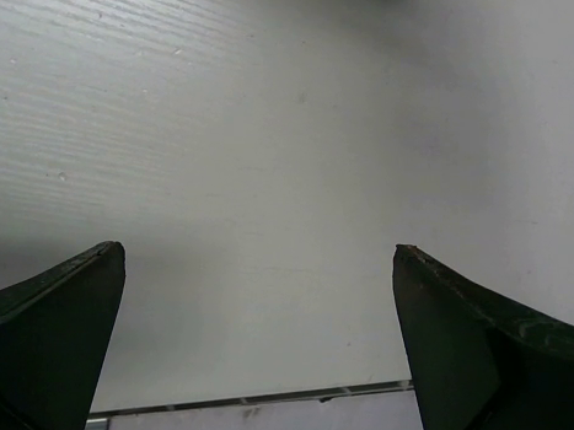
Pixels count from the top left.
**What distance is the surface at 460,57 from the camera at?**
Approx. 35.5 cm

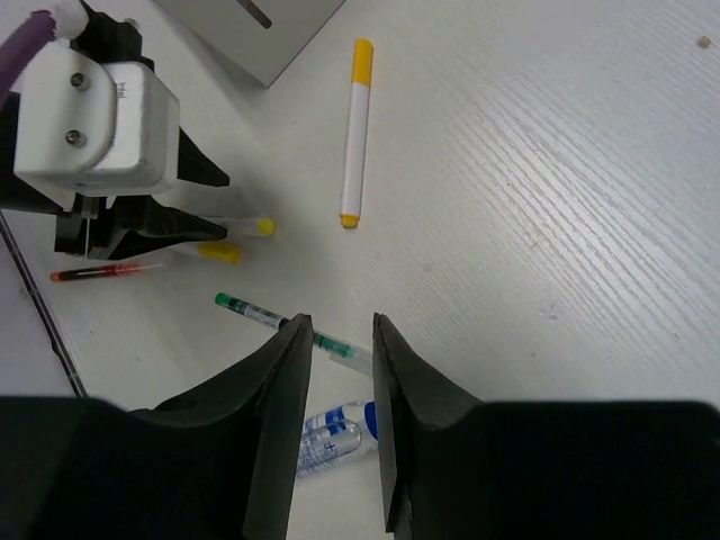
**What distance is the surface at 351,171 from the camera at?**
Approx. 28.6 cm

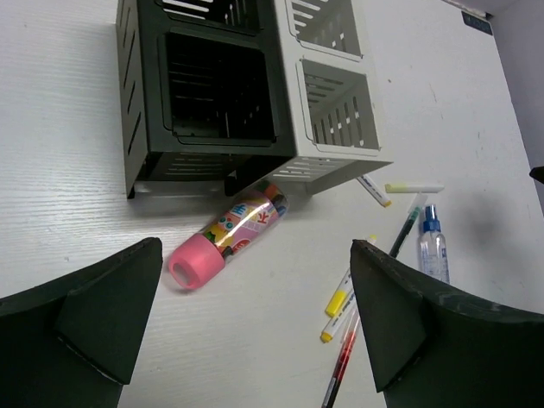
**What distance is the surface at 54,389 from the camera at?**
Approx. 7.7 cm

